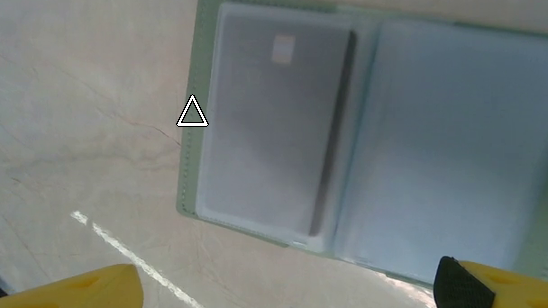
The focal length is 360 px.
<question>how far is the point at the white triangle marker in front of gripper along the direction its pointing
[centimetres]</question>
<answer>around 8.8 cm</answer>
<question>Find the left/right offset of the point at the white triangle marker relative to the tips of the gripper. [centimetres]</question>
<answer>left by 4.5 cm</answer>
